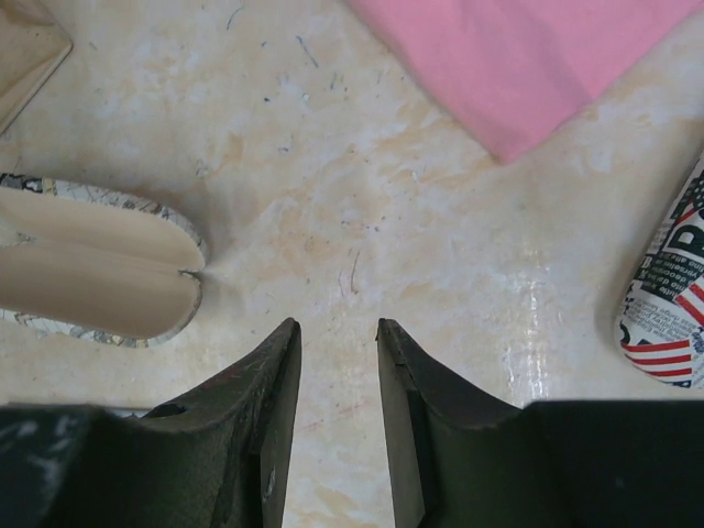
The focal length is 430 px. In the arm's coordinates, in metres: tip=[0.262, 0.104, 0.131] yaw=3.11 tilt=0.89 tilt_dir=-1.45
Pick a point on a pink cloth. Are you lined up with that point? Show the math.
Pink cloth: pixel (514, 66)
Where the gripper would land if lowered straight down: (379, 301)
Error right in the picture: about 0.074 m
Error up in the picture: about 0.126 m
Picture right, in the arm's axes = (cos(yaw), sin(yaw)) = (cos(3.11), sin(3.11)) = (-1.000, 0.032)
Picture up, in the arm's axes = (-sin(yaw), cos(yaw)) = (-0.032, -1.000)
Move = error right * picture right + error up * picture up = 0.074 * (-1.000, 0.032) + 0.126 * (-0.032, -1.000) = (-0.078, -0.124) m
New position = tip + move = (0.262, 0.104) + (-0.078, -0.124) = (0.184, -0.020) m
Distance to move = sqrt((-0.078)^2 + (-0.124)^2) = 0.146 m
Lined up (within 0.02 m)? 0.146 >= 0.02, so no
